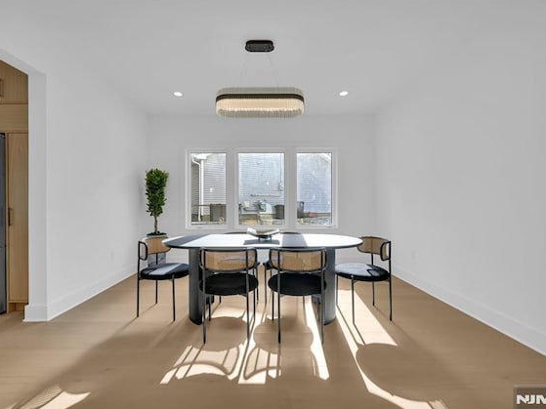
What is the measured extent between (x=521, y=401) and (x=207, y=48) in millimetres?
3886

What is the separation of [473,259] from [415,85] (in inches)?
97.1

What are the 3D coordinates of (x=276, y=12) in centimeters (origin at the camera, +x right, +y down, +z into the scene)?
(3, -170, 250)

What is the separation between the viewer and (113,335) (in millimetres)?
2573

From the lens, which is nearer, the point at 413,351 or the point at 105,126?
the point at 413,351

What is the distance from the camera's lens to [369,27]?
2762mm

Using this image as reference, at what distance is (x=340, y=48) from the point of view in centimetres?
311

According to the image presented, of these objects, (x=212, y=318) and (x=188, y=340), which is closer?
(x=188, y=340)

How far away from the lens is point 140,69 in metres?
3.55

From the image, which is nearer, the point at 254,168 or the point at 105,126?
the point at 105,126

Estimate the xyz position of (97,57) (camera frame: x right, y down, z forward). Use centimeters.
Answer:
(-205, -171, 322)

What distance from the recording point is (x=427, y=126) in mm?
3887

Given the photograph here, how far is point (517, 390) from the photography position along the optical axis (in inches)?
74.5

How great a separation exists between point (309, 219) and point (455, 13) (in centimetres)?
371

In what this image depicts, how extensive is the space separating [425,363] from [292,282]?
119cm

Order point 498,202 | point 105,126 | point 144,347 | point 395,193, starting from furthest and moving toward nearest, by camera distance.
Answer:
1. point 395,193
2. point 105,126
3. point 498,202
4. point 144,347

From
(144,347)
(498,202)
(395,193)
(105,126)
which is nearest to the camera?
(144,347)

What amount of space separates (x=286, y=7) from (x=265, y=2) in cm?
19

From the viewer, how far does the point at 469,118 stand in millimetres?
3147

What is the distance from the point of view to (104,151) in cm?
388

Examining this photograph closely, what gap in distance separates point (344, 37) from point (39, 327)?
419cm

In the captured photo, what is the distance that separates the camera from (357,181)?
546 cm

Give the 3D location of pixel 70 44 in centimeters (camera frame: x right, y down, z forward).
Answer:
(-215, -170, 294)
